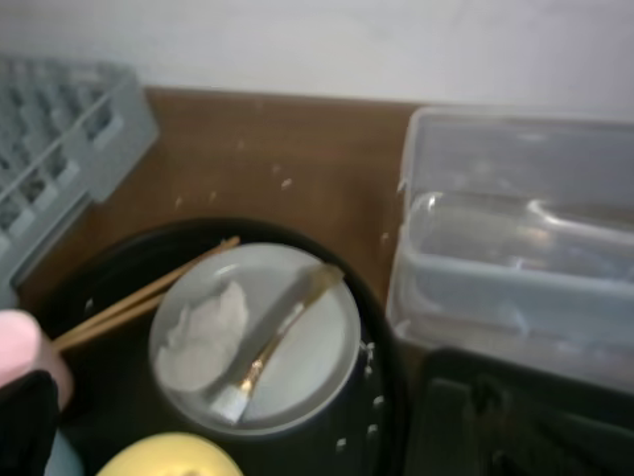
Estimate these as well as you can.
Looking at the wrist camera feed, what's the up/down separation between the round tray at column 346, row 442 and the gripper's pointing line? Give it in metres.

0.212 down

Project the fingertip-to-round tray vector onto the approach axis: how long is it? Give it in metres. Just the number.

0.165

For the next grasp on the round tray, shift left or shift right?

right

